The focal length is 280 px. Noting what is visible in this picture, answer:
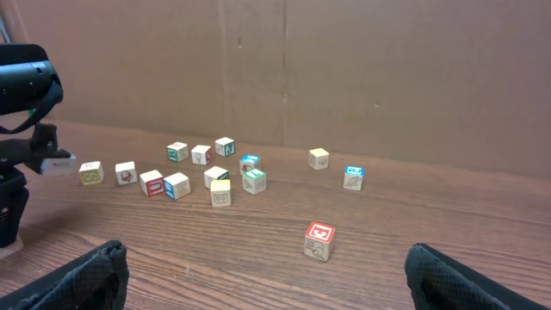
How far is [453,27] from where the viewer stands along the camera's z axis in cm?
47.5

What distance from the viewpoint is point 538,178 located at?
0.519m

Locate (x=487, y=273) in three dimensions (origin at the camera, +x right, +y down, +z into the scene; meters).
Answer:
(0.247, 0.138, 0.318)

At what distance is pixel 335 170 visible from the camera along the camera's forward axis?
54.4cm

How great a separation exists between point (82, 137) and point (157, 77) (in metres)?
0.247

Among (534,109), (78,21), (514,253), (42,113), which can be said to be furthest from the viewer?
(78,21)

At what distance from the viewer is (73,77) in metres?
0.808

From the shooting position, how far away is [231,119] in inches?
26.54

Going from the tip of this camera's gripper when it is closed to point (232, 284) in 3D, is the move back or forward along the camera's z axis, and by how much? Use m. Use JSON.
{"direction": "forward", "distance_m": 0.210}

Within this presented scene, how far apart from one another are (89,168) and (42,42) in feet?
1.866

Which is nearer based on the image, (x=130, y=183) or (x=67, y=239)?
(x=67, y=239)

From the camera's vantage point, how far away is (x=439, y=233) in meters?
0.380

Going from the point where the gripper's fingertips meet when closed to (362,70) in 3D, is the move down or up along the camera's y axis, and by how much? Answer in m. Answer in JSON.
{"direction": "up", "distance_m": 0.198}

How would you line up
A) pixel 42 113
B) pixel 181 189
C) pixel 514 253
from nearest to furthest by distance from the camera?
1. pixel 42 113
2. pixel 514 253
3. pixel 181 189

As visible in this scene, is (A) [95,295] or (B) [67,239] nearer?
(A) [95,295]

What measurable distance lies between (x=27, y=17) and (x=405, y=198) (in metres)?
1.062

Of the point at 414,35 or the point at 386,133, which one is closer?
the point at 414,35

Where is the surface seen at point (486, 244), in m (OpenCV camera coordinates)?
(0.278, 0.119, 0.359)

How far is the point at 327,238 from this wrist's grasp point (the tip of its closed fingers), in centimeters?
24.9

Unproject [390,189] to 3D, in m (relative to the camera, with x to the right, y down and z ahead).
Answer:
(0.203, 0.062, 0.482)

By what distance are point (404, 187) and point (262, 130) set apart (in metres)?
0.328

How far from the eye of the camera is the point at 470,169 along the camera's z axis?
0.555 metres

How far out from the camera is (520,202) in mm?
448

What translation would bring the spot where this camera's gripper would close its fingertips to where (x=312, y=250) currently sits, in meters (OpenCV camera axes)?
(0.048, 0.081, 0.240)

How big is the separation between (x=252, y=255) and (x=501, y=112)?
0.512 m

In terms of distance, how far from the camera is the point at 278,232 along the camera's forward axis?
0.381 metres

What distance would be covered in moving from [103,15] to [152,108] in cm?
25.0
